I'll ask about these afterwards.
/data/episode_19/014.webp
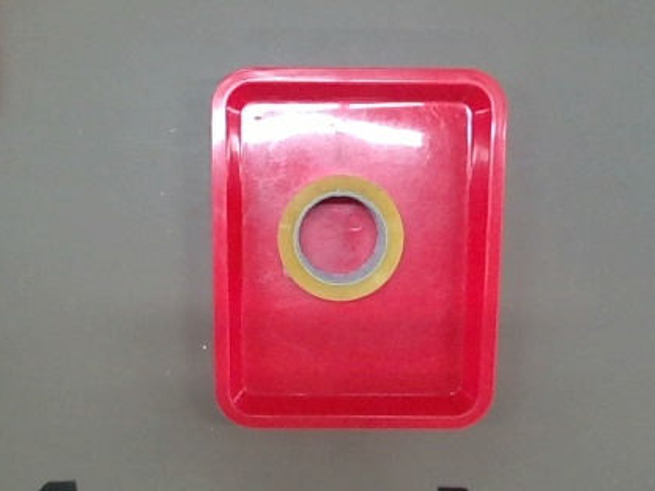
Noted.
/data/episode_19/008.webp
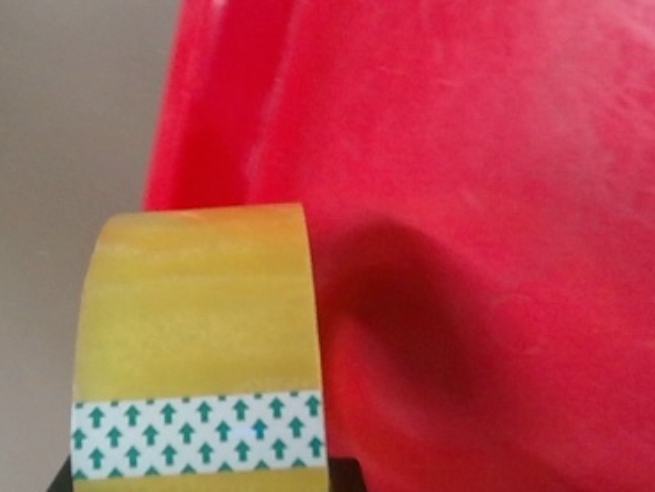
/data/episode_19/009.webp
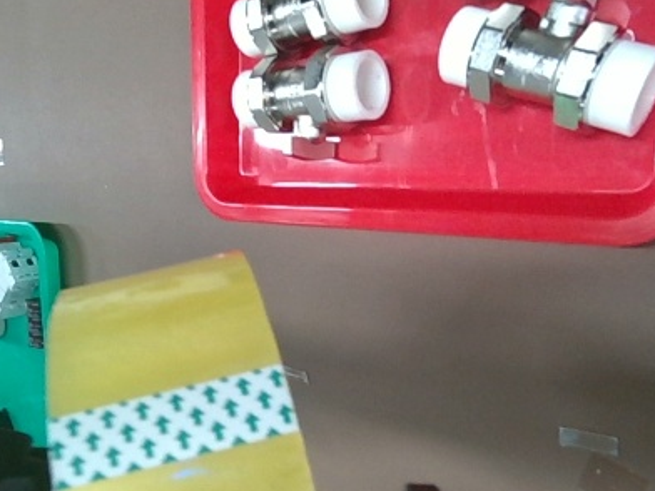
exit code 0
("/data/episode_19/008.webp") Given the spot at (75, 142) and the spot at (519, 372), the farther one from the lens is the spot at (75, 142).
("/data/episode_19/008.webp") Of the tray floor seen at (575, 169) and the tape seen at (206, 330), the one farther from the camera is the tray floor.
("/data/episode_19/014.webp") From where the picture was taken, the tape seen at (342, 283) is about 575 millimeters away.
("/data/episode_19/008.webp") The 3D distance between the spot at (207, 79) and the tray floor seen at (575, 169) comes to 117 millimeters.
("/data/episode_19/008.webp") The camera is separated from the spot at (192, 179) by 235 millimeters.
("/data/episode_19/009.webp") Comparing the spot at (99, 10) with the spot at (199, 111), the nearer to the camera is the spot at (199, 111).
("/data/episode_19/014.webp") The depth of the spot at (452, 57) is 576 millimeters.
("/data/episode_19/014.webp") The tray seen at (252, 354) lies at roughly 588 millimeters from the camera.
